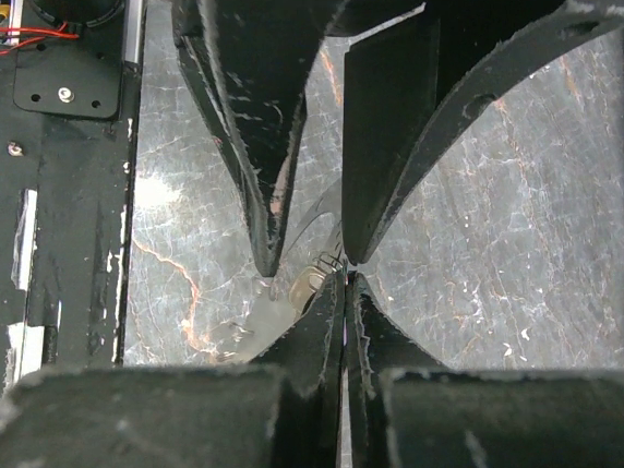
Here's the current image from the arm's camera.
shallower of the spot at (x=496, y=39) and the spot at (x=249, y=322) = The spot at (x=496, y=39).
the spot at (x=527, y=21) z-depth = 0.084m.
the spot at (x=237, y=300) depth (from camera) = 0.381m.
the spot at (x=57, y=30) / the spot at (x=237, y=300) distance = 0.244m.
measured depth of the spot at (x=286, y=291) = 0.390m.
the spot at (x=620, y=225) depth from viewpoint = 0.475m.
Euclidean the spot at (x=496, y=39)–the spot at (x=249, y=322) = 0.321m.
